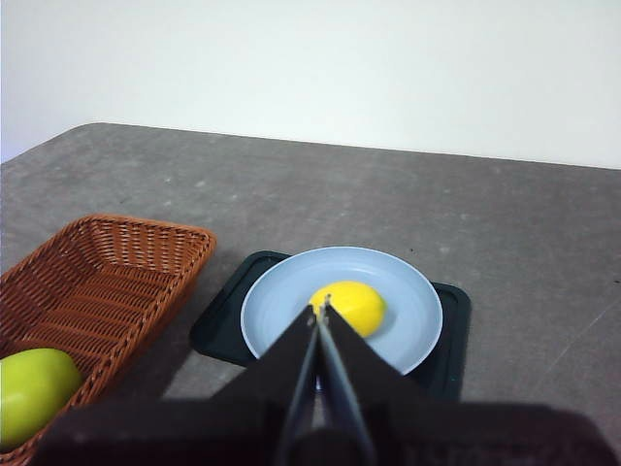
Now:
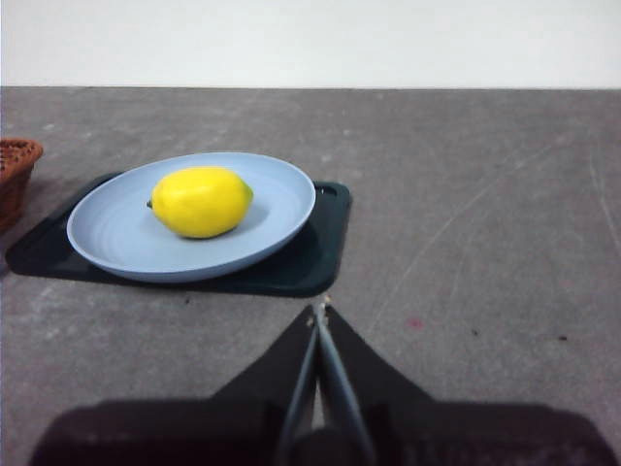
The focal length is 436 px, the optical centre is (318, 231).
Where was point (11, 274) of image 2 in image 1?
[194, 352]
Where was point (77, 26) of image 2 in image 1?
[222, 85]
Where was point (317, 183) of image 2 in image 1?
[438, 286]
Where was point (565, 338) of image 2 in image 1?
out of view
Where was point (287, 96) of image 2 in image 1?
[404, 162]
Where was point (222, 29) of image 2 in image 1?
[350, 96]
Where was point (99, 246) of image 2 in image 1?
[261, 337]
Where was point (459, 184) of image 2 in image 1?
[577, 301]
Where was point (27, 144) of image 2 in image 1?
[205, 236]
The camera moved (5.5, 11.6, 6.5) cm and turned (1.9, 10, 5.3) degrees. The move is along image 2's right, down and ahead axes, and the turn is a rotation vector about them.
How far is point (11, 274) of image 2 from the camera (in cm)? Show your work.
Same point in image 1: (194, 352)
Lens distortion: small
With the camera's turn undone = (194, 352) rotated by (-1.9, -10, -5.3) degrees = (119, 392)
Shift in y = 392 - 274 = 118 px
Pixels from centre = 392 - 231 = 161 px
Depth = (focal length · move down - pixels from centre · move ahead) / shift = (436 · 11.6 - 161 · 6.5) / 118 = (5057.6 - 1046.5) / 118 = 4011.1 / 118 = 34.0 cm
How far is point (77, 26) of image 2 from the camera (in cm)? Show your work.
Same point in image 1: (222, 85)
Lens distortion: small
With the camera's turn undone = (222, 85) rotated by (-1.9, -10, -5.3) degrees = (126, 106)
Shift in y = 106 - 26 = 80 px
Pixels from centre = 106 - 231 = -125 px
Depth = (focal length · move down - pixels from centre · move ahead) / shift = (436 · 11.6 - (-125) · 6.5) / 80 = (5057.6 - (-812.5)) / 80 = 5870.1 / 80 = 73.4 cm
